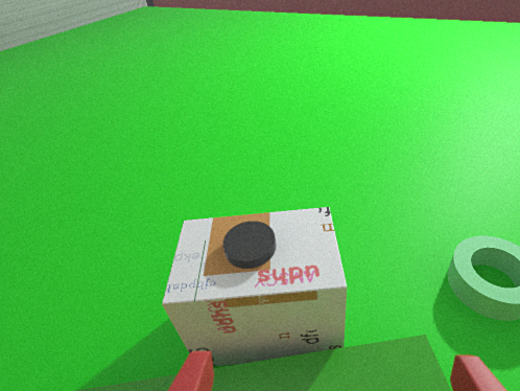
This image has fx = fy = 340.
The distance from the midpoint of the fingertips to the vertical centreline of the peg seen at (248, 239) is 8.3 centimeters.
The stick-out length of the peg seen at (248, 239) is 0.6 centimeters.
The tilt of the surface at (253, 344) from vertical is 0°.
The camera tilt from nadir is 50°.
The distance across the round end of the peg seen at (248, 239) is 2.8 centimeters.
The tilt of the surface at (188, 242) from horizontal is 0°.
